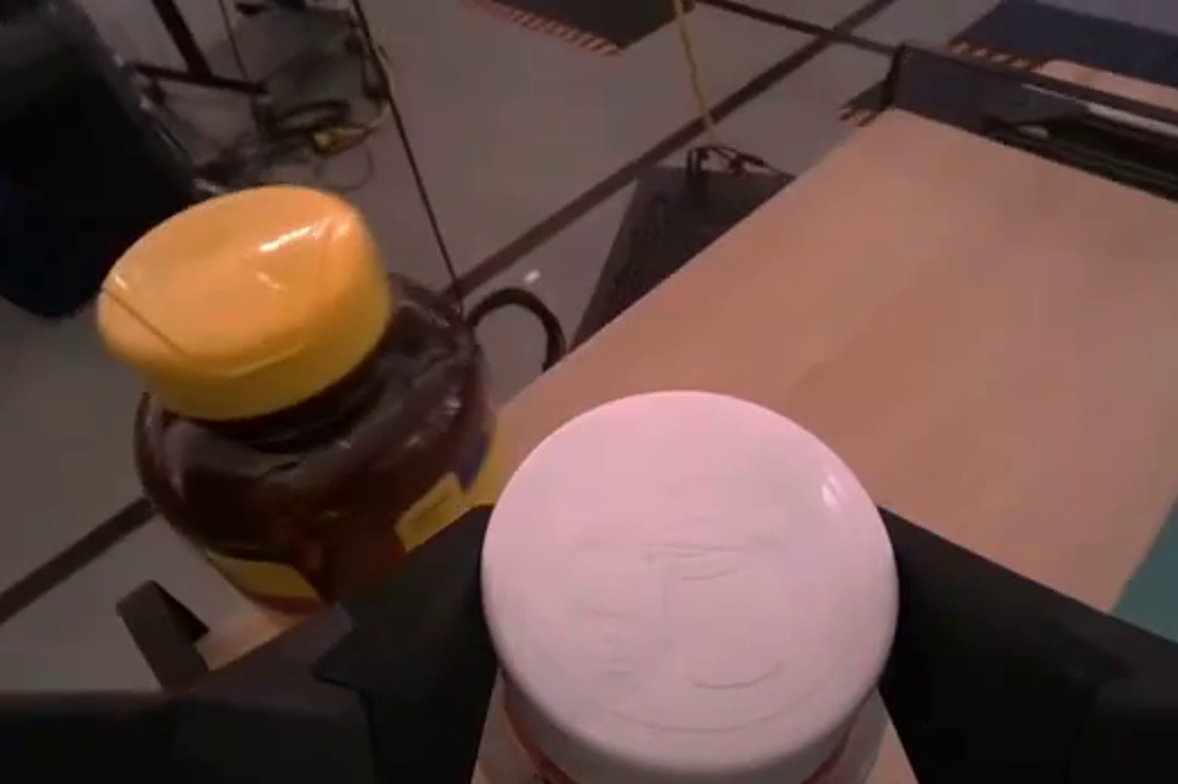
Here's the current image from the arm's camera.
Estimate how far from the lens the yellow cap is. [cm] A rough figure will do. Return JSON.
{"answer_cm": 13}
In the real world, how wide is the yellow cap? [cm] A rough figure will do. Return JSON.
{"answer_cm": 5}
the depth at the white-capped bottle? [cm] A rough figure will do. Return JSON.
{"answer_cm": 9}
